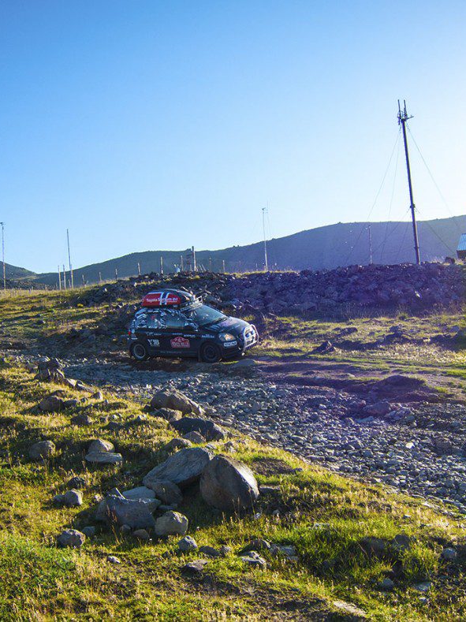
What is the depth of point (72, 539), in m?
6.242
